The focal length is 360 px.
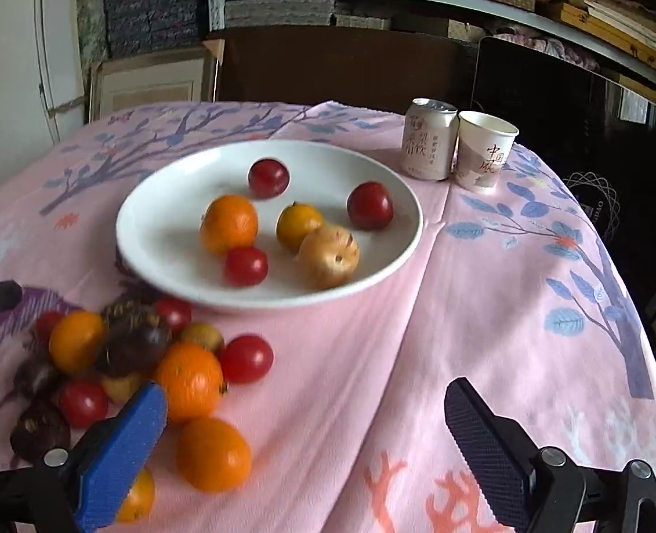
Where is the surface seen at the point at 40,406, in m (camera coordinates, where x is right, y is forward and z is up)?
(-0.165, 0.144, -0.079)

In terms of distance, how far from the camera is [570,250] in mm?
295

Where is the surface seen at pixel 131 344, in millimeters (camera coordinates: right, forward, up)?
(-88, 141, -35)

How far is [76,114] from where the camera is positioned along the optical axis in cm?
121.1

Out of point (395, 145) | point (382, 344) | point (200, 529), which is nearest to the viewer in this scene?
point (200, 529)

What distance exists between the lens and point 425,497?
14.7cm

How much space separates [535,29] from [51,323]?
141.1 cm

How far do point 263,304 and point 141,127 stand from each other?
530mm

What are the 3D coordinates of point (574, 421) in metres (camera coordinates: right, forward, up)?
(0.161, 0.174, -0.096)

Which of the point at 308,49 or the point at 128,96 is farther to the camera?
the point at 128,96

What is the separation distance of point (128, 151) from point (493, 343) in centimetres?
52.7

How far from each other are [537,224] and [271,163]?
0.286 metres

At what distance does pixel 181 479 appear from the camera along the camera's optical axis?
0.146 metres

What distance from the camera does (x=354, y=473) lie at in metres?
0.156

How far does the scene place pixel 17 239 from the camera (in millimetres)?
292

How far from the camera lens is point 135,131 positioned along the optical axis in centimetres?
52.9

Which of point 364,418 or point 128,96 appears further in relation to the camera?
point 128,96

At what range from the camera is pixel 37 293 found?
23.7 centimetres

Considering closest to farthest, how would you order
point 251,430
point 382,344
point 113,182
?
point 251,430 < point 382,344 < point 113,182

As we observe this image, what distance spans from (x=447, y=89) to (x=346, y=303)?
1041 mm

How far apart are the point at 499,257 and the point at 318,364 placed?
0.193 meters

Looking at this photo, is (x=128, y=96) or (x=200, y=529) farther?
(x=128, y=96)

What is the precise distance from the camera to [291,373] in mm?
205
